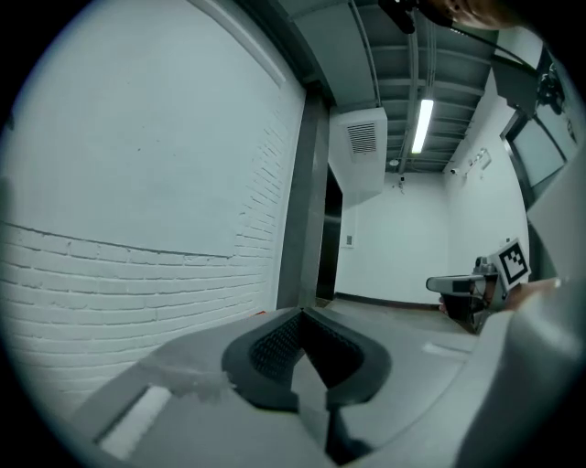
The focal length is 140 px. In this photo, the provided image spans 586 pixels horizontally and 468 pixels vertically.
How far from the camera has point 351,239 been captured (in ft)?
10.12

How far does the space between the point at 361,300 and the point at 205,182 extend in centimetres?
343.0

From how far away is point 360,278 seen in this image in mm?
2875

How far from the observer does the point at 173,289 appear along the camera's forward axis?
0.49m

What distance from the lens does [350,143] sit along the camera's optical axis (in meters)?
1.67

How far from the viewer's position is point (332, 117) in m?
1.43

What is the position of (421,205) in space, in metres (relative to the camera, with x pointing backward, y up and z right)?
(-2.409, 0.666, 2.810)

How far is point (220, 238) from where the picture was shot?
0.72 metres

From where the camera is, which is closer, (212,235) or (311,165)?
(212,235)

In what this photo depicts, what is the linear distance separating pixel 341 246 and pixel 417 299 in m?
2.10

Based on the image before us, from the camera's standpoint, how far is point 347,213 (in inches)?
125.45

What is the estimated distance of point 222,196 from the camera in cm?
70.8

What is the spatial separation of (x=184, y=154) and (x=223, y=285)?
2.426 feet

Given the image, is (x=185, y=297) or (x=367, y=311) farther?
(x=367, y=311)

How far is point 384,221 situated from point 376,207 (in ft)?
1.24

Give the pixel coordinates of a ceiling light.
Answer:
[422,127]

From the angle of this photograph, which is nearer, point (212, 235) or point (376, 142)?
point (212, 235)

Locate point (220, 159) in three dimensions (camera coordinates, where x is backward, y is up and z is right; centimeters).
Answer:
(-66.4, 42.6, -42.2)
